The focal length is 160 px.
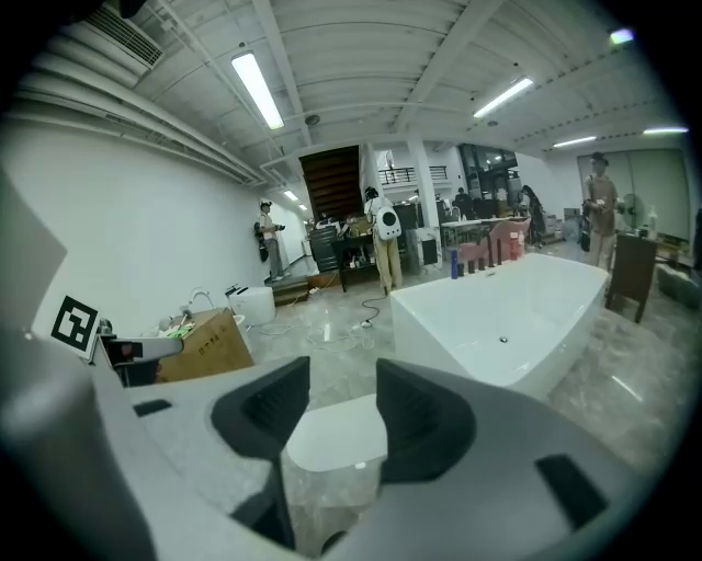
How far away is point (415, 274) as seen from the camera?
285.4 centimetres

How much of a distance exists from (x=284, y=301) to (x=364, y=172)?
3.207 m

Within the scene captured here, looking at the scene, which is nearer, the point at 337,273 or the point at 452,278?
the point at 452,278

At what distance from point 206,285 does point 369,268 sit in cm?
258.6

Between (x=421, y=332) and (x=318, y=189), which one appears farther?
(x=318, y=189)

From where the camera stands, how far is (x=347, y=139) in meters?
2.436

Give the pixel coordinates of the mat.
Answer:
[336, 438]

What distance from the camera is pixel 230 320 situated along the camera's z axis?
1077 mm

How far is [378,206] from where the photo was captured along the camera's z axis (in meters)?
2.083

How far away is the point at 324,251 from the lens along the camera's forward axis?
10.209 ft

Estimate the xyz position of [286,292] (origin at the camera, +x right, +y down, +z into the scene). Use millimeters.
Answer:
(-1024, 242, 2934)

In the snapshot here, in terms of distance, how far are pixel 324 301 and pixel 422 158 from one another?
3.273 meters

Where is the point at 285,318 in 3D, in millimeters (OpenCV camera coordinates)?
(-799, 553, 2218)

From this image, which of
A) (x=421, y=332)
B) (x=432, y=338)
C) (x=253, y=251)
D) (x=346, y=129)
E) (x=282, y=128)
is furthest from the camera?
(x=253, y=251)

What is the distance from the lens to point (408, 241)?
9.532 feet

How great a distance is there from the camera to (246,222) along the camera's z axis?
2.906 meters

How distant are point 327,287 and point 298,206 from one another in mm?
3814

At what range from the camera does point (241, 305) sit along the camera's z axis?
202.9 cm
